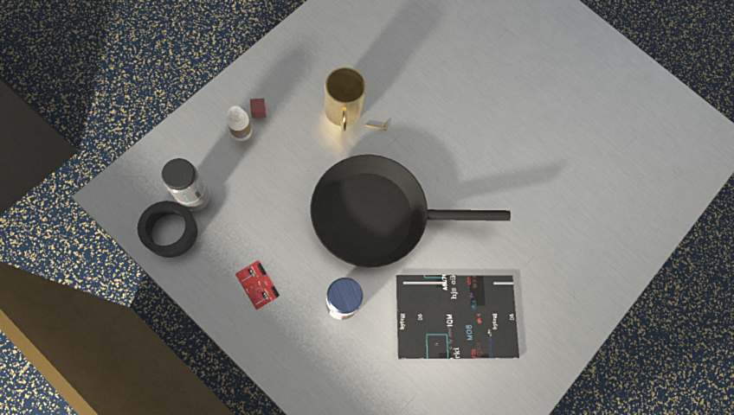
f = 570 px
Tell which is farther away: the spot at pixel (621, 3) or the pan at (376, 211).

Farther: the spot at pixel (621, 3)

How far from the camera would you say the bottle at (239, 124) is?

The depth is 115.1 cm.

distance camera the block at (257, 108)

The camera is 121.3 cm from the block at (257, 108).

